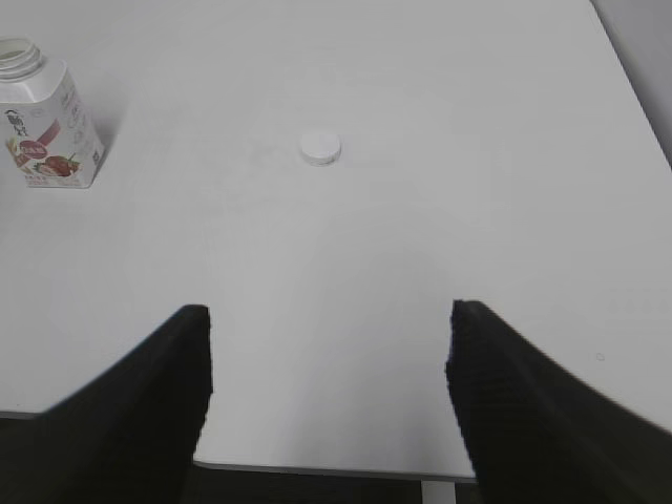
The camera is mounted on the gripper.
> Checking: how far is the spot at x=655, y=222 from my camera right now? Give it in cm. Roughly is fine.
45
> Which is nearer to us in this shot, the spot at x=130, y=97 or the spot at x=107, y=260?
spot at x=107, y=260
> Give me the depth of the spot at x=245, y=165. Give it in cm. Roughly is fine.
47
